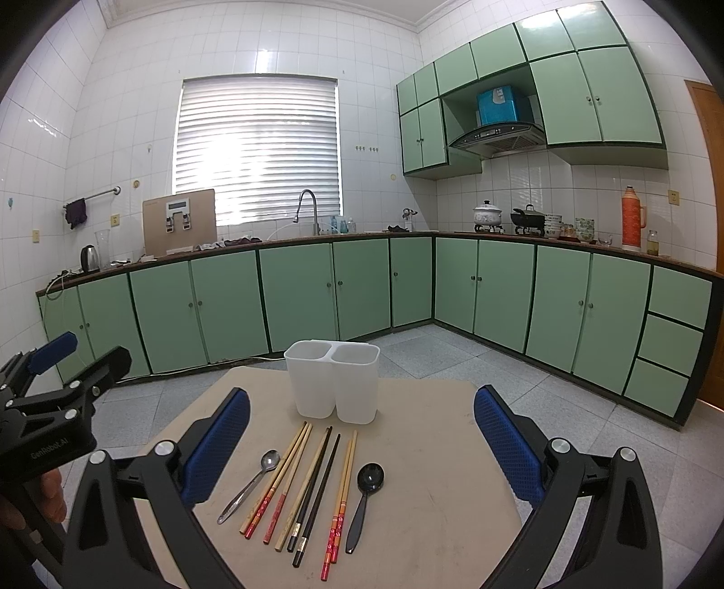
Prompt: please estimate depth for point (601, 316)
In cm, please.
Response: 103.6 cm.

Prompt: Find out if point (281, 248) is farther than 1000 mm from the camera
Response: Yes.

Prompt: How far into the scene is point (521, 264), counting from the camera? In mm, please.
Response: 1474 mm.

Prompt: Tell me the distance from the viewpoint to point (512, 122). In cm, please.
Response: 129.5 cm.

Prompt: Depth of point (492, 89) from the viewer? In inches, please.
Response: 57.7 in.

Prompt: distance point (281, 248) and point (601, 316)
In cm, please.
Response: 188.3 cm.

